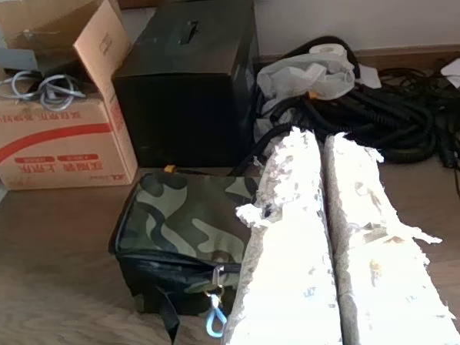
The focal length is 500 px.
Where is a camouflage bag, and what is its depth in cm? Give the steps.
Position in the image: (181, 235)
Opposite edges: (176, 309), (186, 174)
Span in pixels = sqrt((186 - 176)^2 + (309 - 174)^2) = 135 px
True span: about 23.5 cm
Depth = focal length * true span / span in pixels = 500 * 23.5 / 135 = 87.0 cm
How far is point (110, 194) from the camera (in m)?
1.157
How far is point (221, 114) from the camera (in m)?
1.083
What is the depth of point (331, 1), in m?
1.340
